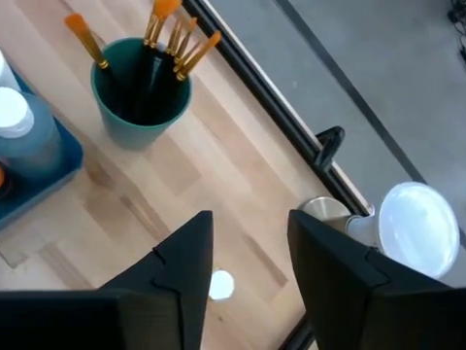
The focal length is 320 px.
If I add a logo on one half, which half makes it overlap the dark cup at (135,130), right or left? left
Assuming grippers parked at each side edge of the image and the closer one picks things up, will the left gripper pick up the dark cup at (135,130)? yes
